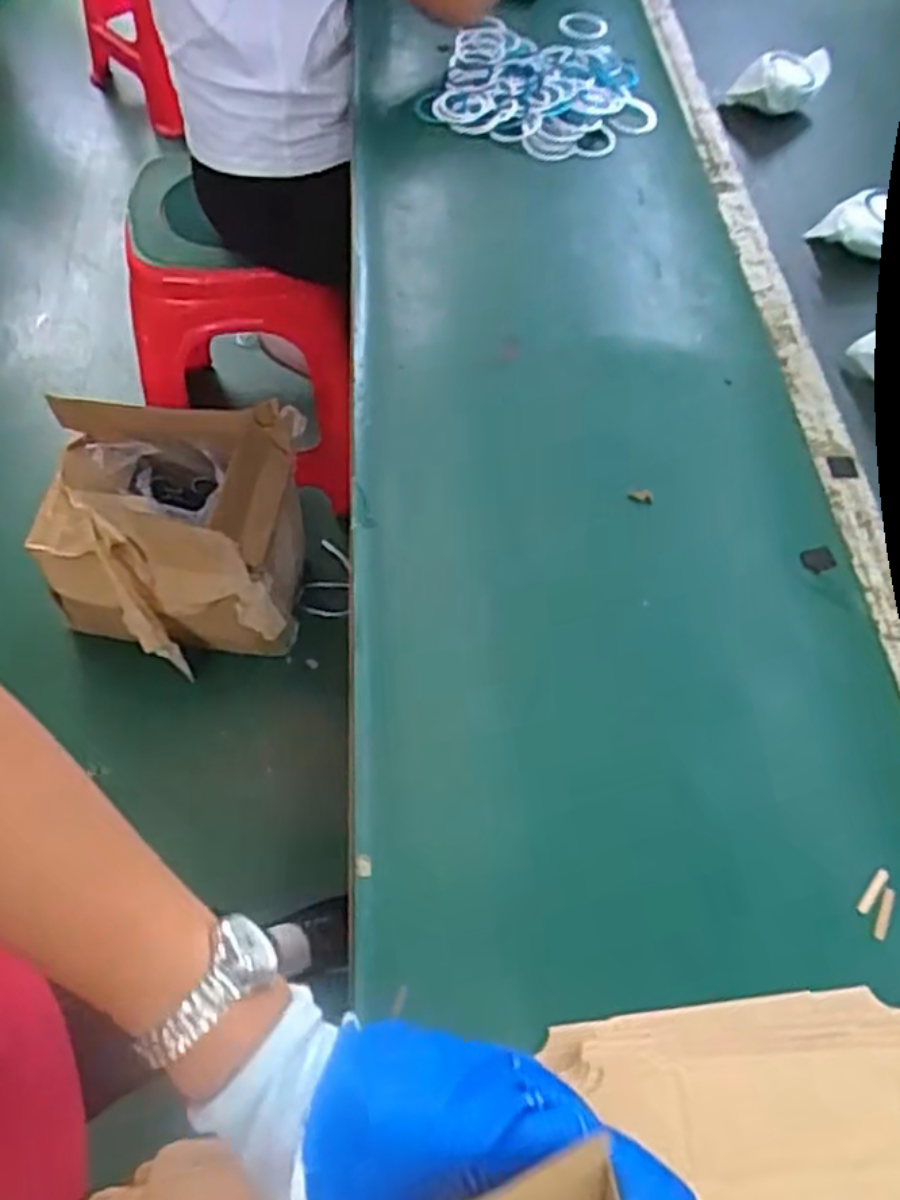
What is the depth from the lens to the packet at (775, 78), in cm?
98.2
